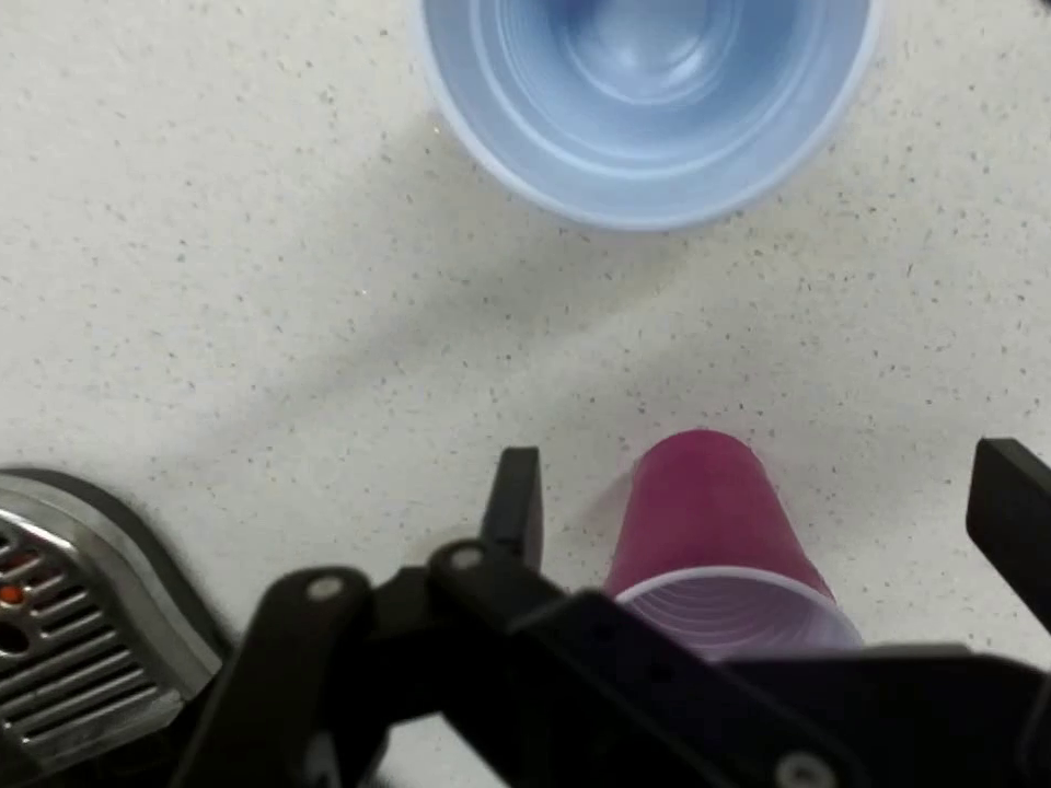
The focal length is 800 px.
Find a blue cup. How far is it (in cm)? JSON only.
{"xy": [644, 197], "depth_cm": 18.5}
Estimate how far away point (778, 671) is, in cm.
9.4
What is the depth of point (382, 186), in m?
0.301
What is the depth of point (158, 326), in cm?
32.8
